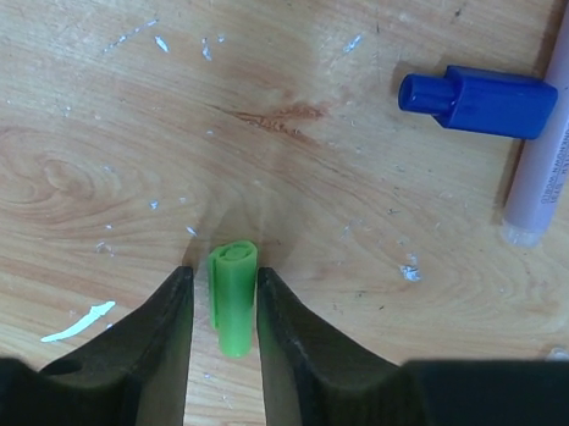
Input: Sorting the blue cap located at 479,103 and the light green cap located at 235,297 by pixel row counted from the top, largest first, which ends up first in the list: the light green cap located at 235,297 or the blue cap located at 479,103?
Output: the light green cap
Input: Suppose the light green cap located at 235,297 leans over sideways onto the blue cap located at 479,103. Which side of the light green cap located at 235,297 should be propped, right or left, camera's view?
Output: right
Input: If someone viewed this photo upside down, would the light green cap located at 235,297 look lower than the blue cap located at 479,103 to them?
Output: no
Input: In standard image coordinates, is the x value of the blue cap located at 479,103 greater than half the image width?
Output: yes
